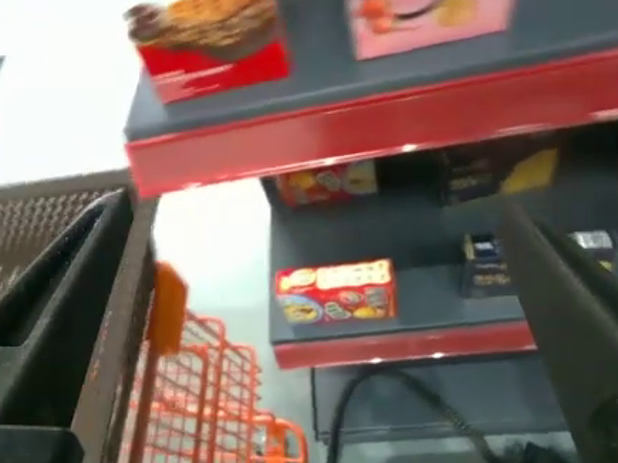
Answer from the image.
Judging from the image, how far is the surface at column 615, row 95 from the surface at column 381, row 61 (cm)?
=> 13.6 centimeters
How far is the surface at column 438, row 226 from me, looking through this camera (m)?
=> 0.717 meters
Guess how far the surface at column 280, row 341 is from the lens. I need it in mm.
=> 690 millimeters
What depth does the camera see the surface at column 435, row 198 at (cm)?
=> 74.6 centimeters
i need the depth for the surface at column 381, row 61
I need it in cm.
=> 29.9 centimeters
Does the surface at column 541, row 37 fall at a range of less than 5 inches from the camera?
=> no
